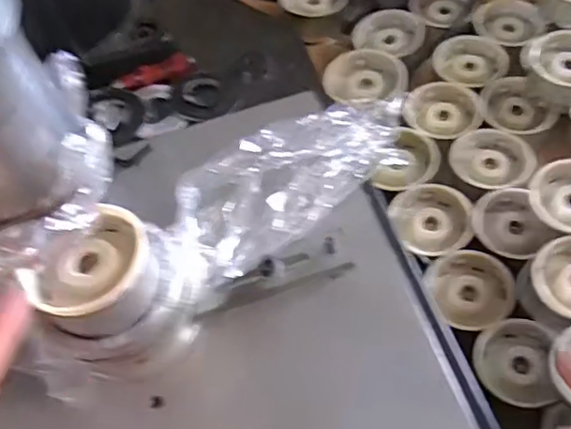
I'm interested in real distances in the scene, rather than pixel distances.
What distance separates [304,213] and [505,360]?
18.5 cm

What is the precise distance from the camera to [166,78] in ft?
1.787

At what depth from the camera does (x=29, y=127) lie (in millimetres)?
237

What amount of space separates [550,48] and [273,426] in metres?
0.418

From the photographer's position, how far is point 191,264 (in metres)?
0.381

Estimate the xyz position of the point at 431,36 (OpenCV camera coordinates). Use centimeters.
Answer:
(14.9, -17.5, 60.5)

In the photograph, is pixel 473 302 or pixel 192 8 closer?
pixel 473 302

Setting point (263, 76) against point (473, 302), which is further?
point (263, 76)

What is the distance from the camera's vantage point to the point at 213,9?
0.604m

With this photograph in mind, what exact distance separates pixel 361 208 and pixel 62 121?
0.235m

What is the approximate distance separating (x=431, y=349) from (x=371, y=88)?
256 millimetres

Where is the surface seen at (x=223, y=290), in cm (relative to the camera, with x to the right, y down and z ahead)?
(-3.7, 4.9, 38.1)

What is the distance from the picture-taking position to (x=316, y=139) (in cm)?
45.7

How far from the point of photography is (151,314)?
0.353 m

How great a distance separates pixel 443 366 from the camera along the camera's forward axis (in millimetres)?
369

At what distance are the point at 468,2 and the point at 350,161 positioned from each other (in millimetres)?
286

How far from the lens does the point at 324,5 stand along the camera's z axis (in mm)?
669

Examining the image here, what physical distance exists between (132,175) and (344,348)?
0.216m

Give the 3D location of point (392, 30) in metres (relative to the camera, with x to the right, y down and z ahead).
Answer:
(0.114, -0.187, 0.635)

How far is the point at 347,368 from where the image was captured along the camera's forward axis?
37.8 cm
